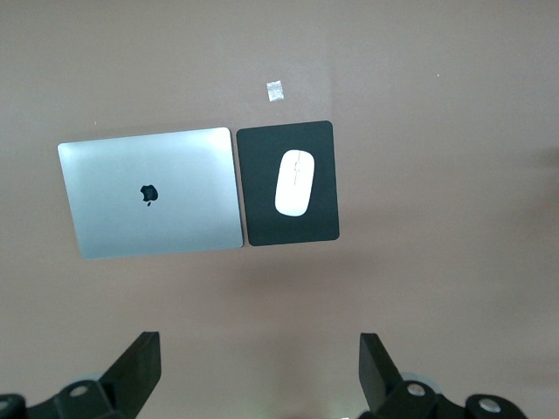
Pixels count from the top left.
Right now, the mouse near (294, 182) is 0.438m from the gripper tips.
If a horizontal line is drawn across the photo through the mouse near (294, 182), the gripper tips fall below it.
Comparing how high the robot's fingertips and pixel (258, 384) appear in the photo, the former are higher.
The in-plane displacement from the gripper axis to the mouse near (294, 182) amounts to 0.031m to the right and 0.079m up.
